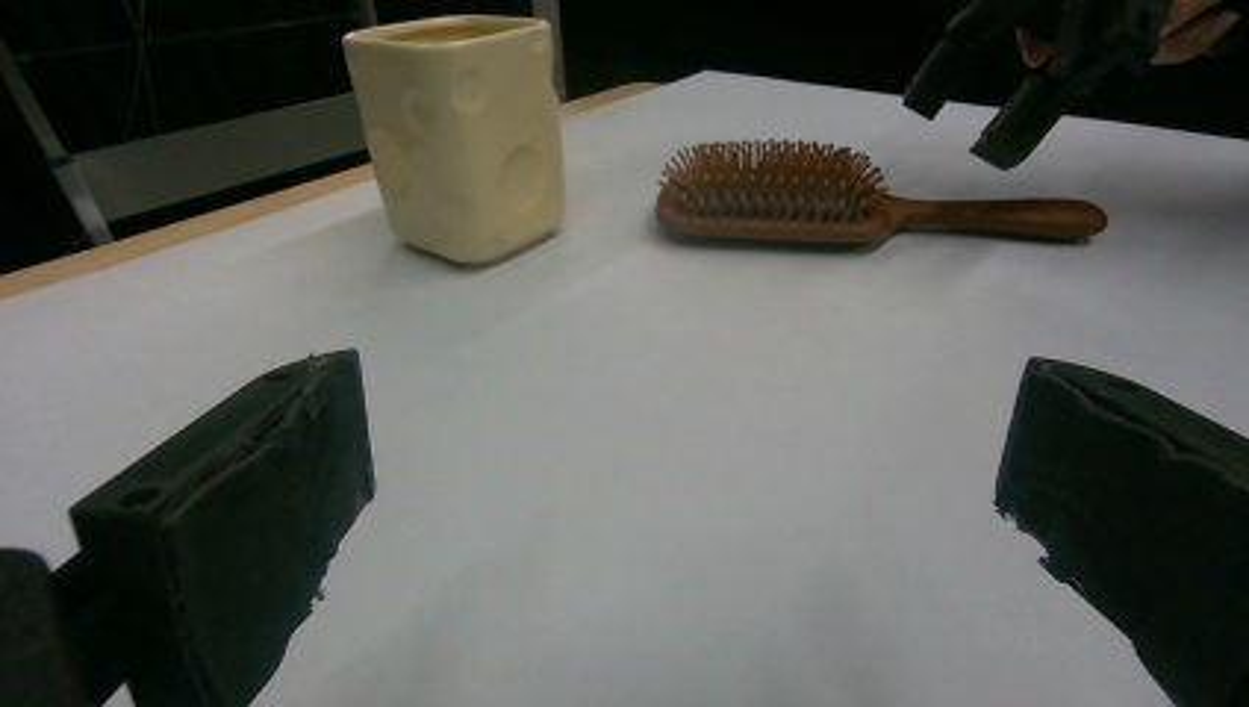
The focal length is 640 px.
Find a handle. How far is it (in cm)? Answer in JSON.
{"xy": [1053, 219], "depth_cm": 33.9}
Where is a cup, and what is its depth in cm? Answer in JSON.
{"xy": [452, 75], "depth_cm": 28.0}
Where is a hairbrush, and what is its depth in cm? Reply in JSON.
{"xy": [746, 190], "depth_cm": 33.4}
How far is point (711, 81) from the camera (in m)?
0.683
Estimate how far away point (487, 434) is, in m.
0.232
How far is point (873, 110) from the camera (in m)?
0.569
